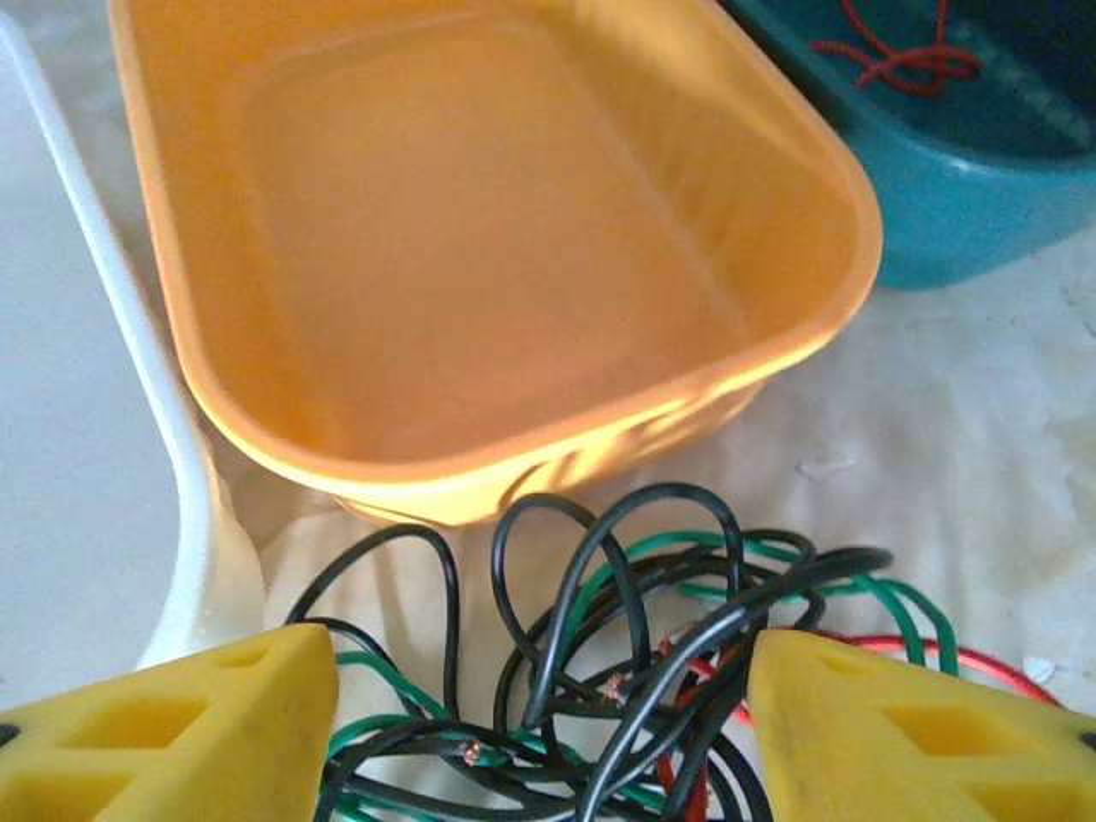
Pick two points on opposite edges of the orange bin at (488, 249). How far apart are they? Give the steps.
Physical size ~ 15.9 cm
Edge pixels: (160, 262), (877, 262)
Size in the image = 877 - 160 = 717 px
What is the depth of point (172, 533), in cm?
18.4
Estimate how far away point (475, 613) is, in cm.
17.7
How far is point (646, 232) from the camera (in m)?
0.236
